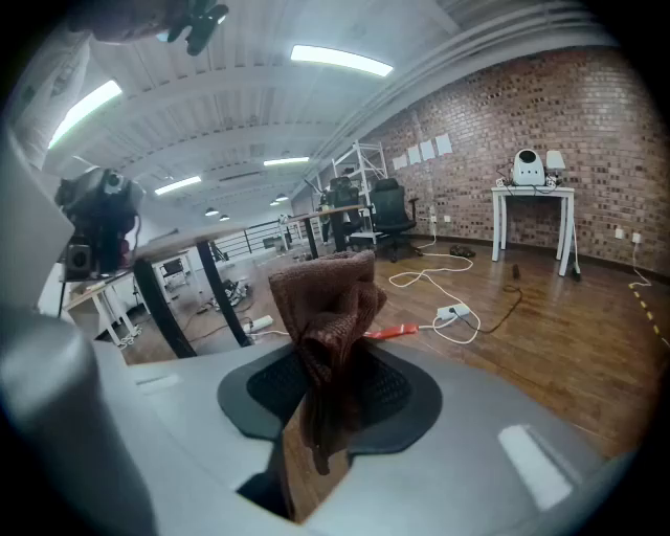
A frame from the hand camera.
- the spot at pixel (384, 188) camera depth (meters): 1.9
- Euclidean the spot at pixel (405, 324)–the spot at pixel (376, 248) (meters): 1.7
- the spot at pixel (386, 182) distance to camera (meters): 1.9
